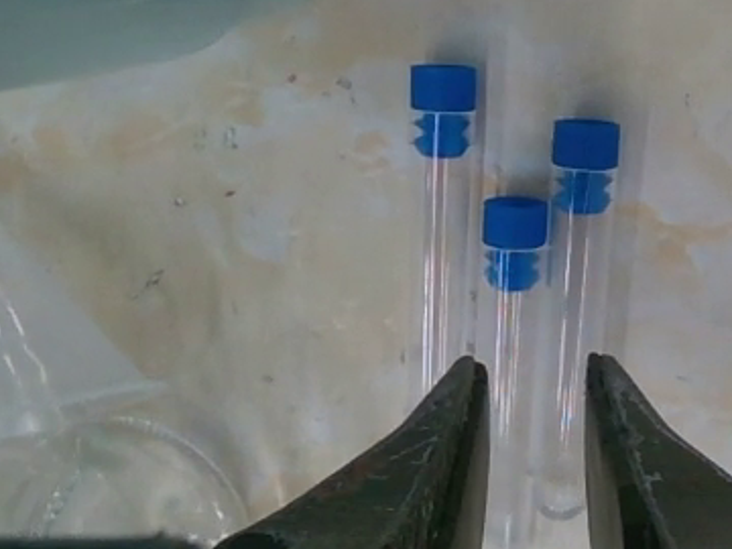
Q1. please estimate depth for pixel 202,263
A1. Roughly 0.205 m

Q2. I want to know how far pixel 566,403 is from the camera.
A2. Roughly 0.184 m

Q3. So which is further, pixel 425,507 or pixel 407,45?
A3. Pixel 407,45

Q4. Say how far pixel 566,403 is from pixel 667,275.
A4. Roughly 0.036 m

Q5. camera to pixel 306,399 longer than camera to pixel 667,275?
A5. Yes

